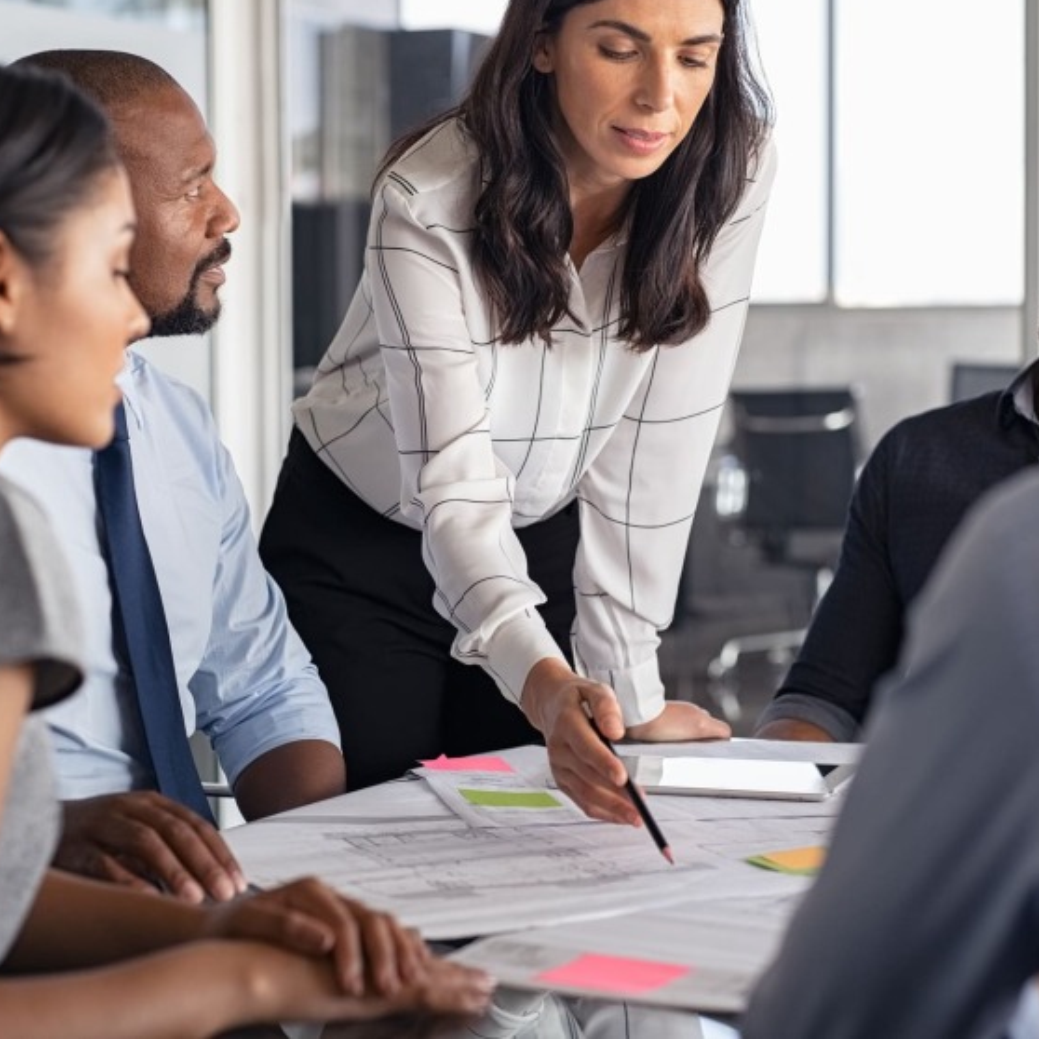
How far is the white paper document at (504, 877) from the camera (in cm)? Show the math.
Edges: (247, 871), (720, 871)
Real span: about 36.2 cm
Span in pixels = 720 - 247 = 473 px
Focal length: about 1920 px
Distance from the camera = focal length * real span / span in pixels = 1920 * 36.2 / 473 = 146.9 cm
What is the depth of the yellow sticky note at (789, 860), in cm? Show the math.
Edges: (746, 861), (823, 852)
Real span: about 6.1 cm
Span in pixels = sqrt((823 - 746)^2 + (861 - 852)^2) = 78 px
Distance from the camera = focal length * real span / span in pixels = 1920 * 6.1 / 78 = 150.2 cm
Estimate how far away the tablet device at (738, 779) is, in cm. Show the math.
Edges: (630, 770), (845, 780)
Real span: about 20.1 cm
Span in pixels = sqrt((845 - 630)^2 + (780 - 770)^2) = 215 px
Distance from the camera = focal length * real span / span in pixels = 1920 * 20.1 / 215 = 179.5 cm
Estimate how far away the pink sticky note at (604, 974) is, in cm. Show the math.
Edges: (546, 969), (678, 980)
Real span: about 8.1 cm
Span in pixels = sqrt((678 - 546)^2 + (980 - 969)^2) = 132 px
Distance from the camera = focal length * real span / span in pixels = 1920 * 8.1 / 132 = 117.8 cm
